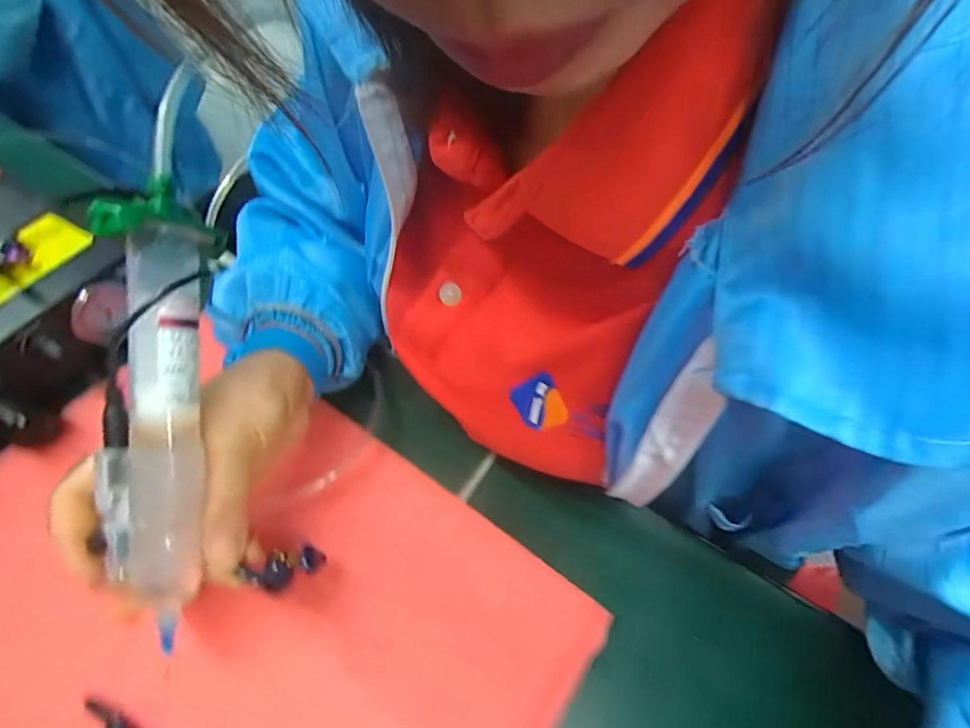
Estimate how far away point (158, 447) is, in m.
0.198
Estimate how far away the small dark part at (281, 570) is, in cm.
23.7
